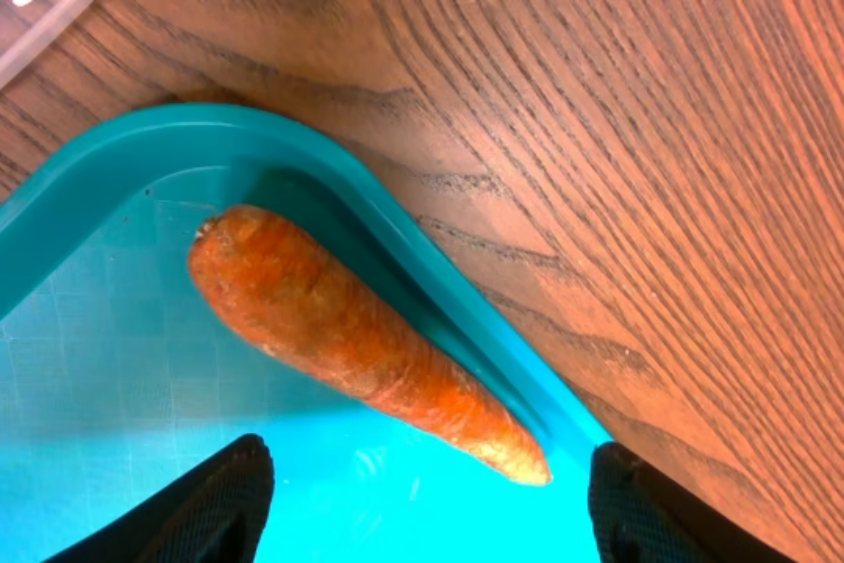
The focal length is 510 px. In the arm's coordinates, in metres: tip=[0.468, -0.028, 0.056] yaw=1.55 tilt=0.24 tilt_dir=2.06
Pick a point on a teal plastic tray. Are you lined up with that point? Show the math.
Teal plastic tray: pixel (107, 385)
Going straight down, the gripper lands at: (404, 384)
Gap right in the picture ≈ -0.077 m
Gap up in the picture ≈ -0.009 m
Picture right, in the arm's axes = (cos(yaw), sin(yaw)) = (cos(1.55), sin(1.55)) = (0.021, 1.000)
Picture up, in the arm's axes = (-sin(yaw), cos(yaw)) = (-1.000, 0.021)
Move = gap right × picture right + gap up × picture up = -0.077 × (0.021, 1.000) + (-0.009) × (-1.000, 0.021) = (0.007, -0.077) m
Target = tip + move = (0.468, -0.028) + (0.007, -0.077) = (0.475, -0.105) m
Distance to move = √(0.007² + (-0.077)²) = 0.077 m
Lined up (within 0.02 m)? 0.077 ≥ 0.02, so no
